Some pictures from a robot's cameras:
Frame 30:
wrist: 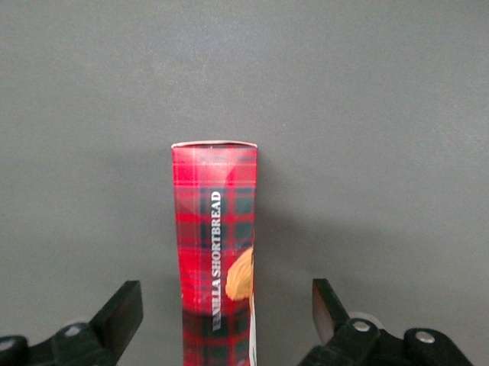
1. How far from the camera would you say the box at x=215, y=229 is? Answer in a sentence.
It's about 0.14 metres away.
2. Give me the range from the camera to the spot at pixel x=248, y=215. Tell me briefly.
Maybe 0.15 metres.
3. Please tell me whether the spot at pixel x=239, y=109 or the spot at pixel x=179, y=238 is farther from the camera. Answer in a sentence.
The spot at pixel x=239, y=109 is further away.
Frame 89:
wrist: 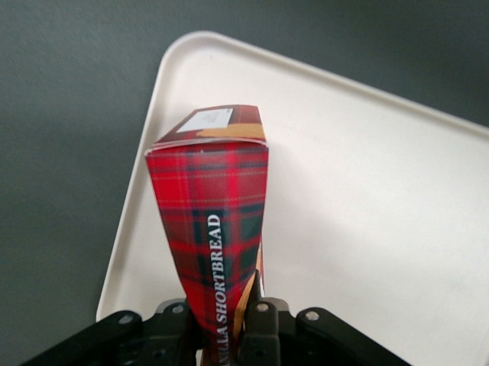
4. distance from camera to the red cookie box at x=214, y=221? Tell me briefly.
0.10 metres.
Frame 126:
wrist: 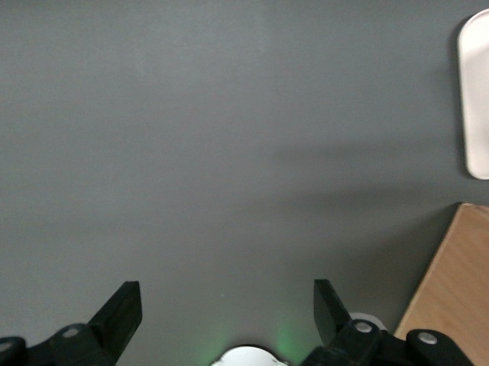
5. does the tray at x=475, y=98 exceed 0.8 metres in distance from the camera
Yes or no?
no
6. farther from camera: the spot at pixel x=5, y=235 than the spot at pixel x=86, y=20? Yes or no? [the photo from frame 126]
yes
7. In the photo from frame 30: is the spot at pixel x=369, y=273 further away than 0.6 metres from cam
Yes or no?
no
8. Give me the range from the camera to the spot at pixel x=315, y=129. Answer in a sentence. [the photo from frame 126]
The spot at pixel x=315, y=129 sits about 0.51 metres away.
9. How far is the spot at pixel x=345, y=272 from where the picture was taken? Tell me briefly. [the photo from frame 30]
0.25 metres.
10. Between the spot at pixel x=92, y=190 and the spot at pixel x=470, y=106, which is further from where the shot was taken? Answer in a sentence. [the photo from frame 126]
The spot at pixel x=92, y=190, it's more distant.
